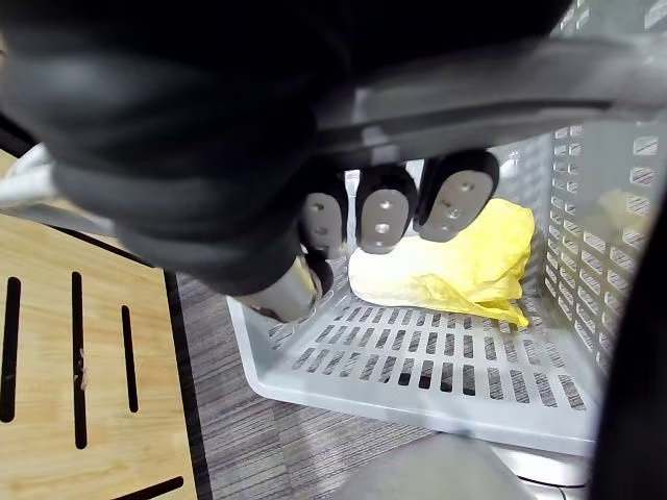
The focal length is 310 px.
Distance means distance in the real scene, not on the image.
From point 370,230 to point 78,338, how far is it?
27.72 inches

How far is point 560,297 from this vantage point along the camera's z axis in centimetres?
26.5

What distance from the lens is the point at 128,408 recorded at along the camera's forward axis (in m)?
0.63

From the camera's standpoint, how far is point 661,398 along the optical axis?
0.14 meters

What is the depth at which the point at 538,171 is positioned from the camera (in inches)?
11.70

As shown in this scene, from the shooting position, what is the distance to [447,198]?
0.296 ft

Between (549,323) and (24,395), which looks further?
(24,395)

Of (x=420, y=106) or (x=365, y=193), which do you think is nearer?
(x=420, y=106)

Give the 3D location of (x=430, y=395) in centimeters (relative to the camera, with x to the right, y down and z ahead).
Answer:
(7.3, 9.2, 21.8)

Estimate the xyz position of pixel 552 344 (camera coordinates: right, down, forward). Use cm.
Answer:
(18.0, 6.5, 25.0)

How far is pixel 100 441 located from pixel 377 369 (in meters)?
0.57

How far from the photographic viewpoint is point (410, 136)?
0.07 meters

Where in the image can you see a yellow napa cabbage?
(459,265)

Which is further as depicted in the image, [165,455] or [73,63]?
[165,455]

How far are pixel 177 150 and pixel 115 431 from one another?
2.369 ft

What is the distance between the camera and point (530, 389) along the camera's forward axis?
0.699ft

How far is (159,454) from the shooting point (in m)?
0.65

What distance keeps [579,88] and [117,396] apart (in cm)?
77.6
